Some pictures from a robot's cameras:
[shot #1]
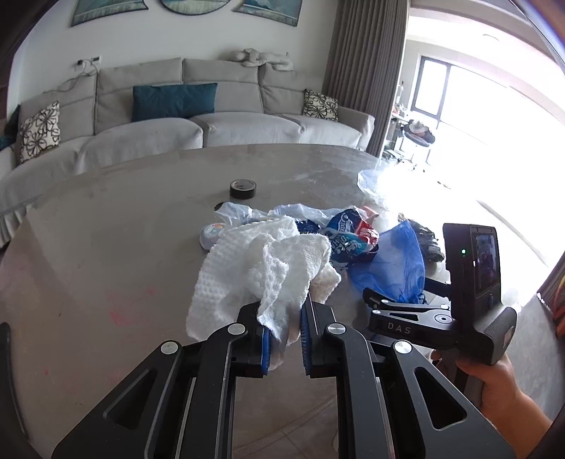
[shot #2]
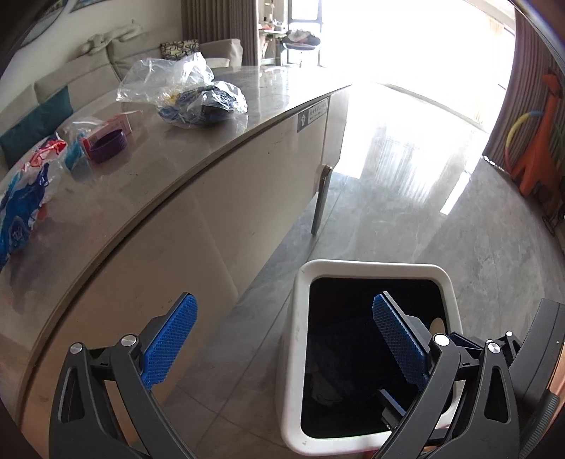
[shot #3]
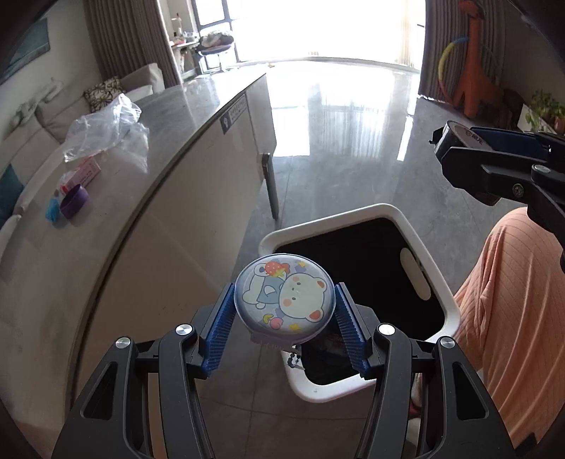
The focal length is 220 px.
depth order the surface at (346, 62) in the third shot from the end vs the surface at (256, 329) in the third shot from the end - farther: the surface at (346, 62) in the third shot from the end
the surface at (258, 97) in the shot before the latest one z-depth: 25.4 centimetres
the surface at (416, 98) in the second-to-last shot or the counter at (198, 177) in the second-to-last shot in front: the counter at (198, 177) in the second-to-last shot
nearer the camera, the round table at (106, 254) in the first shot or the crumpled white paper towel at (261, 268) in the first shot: the crumpled white paper towel
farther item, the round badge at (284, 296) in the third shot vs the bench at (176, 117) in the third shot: the bench
